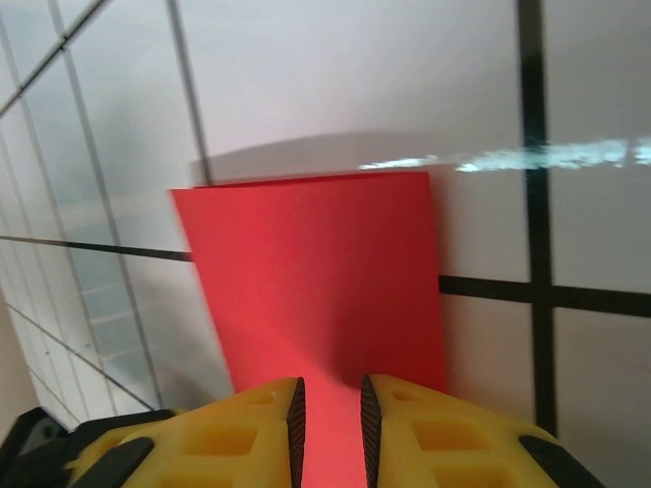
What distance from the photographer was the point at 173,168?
146mm

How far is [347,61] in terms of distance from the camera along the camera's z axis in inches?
3.34

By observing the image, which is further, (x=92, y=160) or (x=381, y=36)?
(x=92, y=160)

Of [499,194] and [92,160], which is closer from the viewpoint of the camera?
[499,194]

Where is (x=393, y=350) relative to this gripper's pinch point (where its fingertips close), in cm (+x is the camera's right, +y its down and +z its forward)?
(1.4, -1.0, 0.3)

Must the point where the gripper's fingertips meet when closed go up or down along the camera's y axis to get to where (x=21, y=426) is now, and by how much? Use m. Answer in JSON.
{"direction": "down", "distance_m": 0.045}

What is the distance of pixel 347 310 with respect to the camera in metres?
0.102

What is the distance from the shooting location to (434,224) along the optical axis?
8.1cm

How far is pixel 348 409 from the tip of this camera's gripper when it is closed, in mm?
26

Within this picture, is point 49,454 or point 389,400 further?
point 49,454

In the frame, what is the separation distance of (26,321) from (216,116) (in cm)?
51.2

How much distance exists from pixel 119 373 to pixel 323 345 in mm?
215

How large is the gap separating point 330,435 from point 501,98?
0.348 feet

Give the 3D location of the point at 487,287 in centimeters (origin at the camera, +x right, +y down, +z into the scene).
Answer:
(3.1, 0.7, 7.7)

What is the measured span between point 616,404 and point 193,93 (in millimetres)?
131

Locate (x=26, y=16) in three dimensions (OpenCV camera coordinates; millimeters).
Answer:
(-155, -120, 207)

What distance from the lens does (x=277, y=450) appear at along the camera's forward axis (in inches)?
2.47

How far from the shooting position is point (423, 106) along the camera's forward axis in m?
0.076

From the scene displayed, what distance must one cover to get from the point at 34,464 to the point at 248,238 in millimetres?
126

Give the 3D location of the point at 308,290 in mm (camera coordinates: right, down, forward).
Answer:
(-4, 11, 110)

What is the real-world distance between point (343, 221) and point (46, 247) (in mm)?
317

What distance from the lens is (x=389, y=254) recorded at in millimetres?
88

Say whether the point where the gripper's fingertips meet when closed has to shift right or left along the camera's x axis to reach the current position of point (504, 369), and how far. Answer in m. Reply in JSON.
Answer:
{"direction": "right", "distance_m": 0.033}

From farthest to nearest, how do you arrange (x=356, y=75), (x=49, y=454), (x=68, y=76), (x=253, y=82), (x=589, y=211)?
(x=68, y=76), (x=49, y=454), (x=253, y=82), (x=356, y=75), (x=589, y=211)

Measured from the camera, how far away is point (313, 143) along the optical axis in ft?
0.320

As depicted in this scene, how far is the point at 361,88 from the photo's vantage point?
84mm

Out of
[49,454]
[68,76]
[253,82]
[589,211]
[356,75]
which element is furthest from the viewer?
[68,76]
